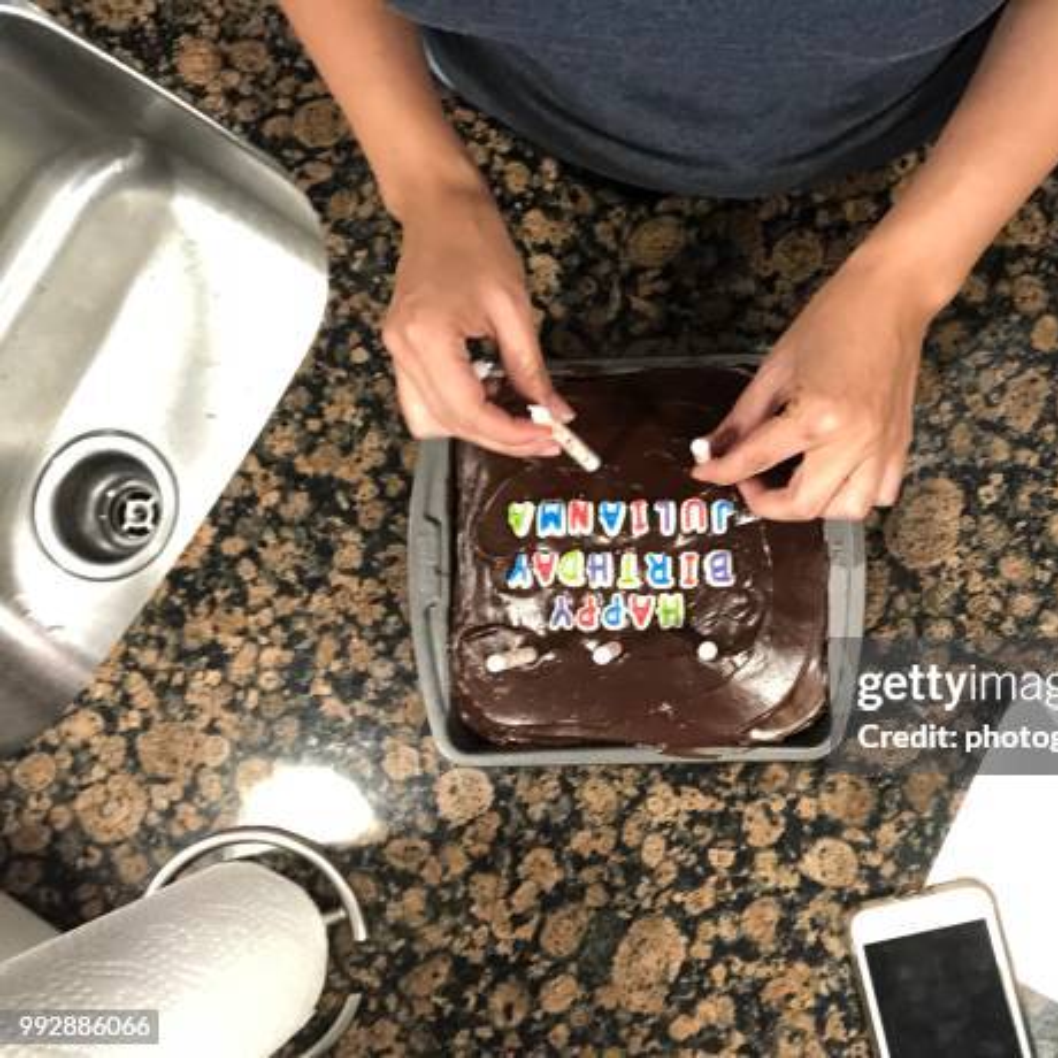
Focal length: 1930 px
(1) Could you tell me whether the gray baking pan would fit into a gap 350 millimeters wide?
1. Yes 2. No
Solution: 1
(2) Could you tell me whether the chocolate cake would fit into a gap 120 millimeters wide?
1. No 2. Yes
Solution: 1
